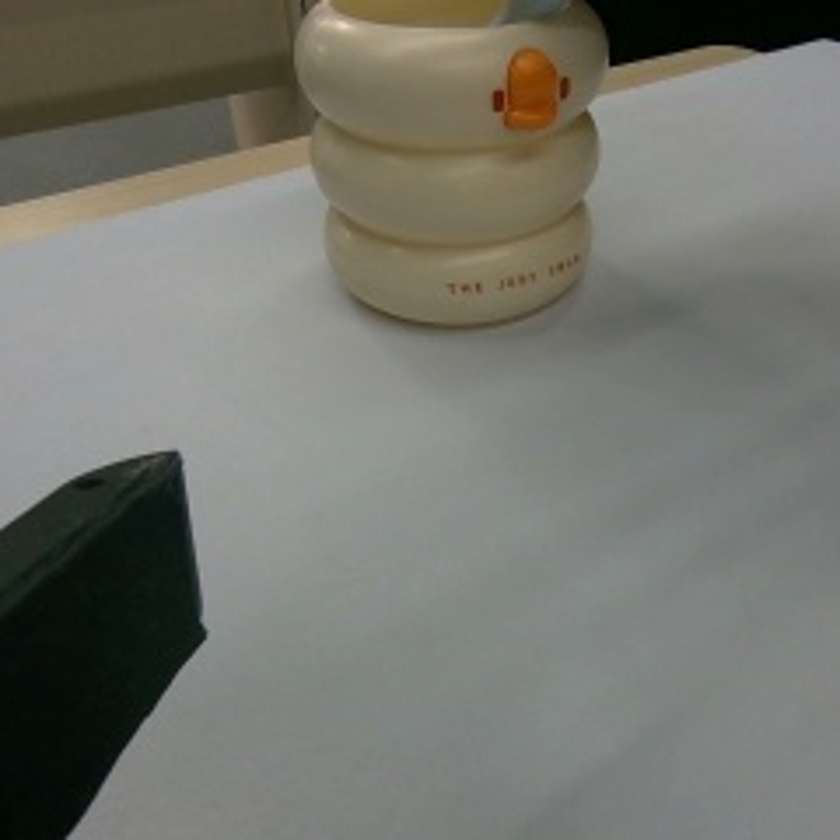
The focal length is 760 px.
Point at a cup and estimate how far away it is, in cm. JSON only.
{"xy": [460, 183], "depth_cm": 24.3}
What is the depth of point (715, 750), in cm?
16.2
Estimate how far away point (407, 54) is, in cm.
22.2
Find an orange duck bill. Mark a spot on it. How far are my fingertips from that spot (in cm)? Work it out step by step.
Where the fingertips would meet: pixel (568, 471), depth ≈ 11.4 cm
Orange duck bill: pixel (530, 85), depth ≈ 22.1 cm
Ahead = object depth - fingertip depth = 22.1 - 11.4 = 10.7 cm
Right of the fingertips ≈ -0.2 cm
Down from the fingertips ≈ -10.5 cm
Total distance = √(ahead² + right² + down²) = √(10.7² + (-0.2)² + (-10.5)²) = 15.0 cm
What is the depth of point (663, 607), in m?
0.190
